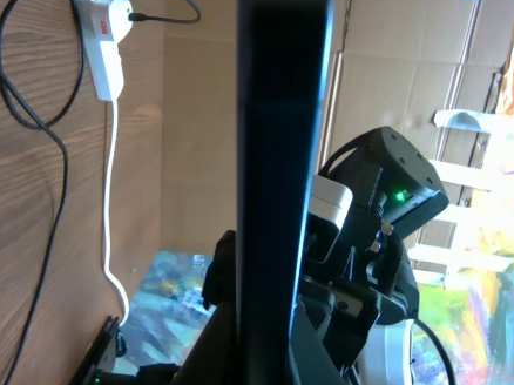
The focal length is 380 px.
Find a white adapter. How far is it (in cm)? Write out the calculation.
Pixel: (106, 8)
Edges: (84, 38), (130, 26)
Size in pixels = sqrt((130 - 84)^2 + (38 - 26)^2) = 48 px
True size: about 6.3 cm
Distance = focal length * true size / size in pixels = 380 * 6.3 / 48 = 49.9 cm
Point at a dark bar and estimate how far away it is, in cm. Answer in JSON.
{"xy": [270, 278], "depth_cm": 6.2}
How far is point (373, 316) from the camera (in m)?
0.222
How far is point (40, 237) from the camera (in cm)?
44.8
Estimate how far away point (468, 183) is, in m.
1.038
